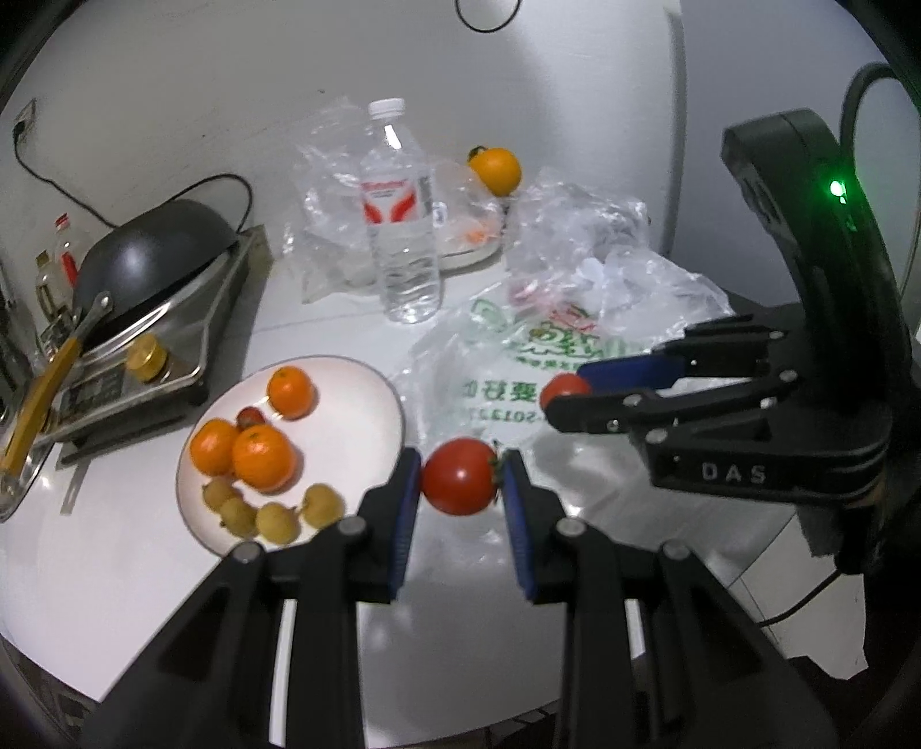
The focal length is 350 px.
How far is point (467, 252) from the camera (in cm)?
42.3
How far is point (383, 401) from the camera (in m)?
0.243
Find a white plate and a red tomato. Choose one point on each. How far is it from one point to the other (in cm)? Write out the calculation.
White plate: pixel (357, 403), depth ≈ 26.0 cm
Red tomato: pixel (459, 475), depth ≈ 10.8 cm
Offset in the image plane ≈ 7.7 cm
Depth offset = 26.0 − 10.8 = 15.2 cm
Total distance = √(offset in the image plane² + depth offset²) = √(7.7² + 15.2²) = 17.0 cm
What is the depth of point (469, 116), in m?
0.537
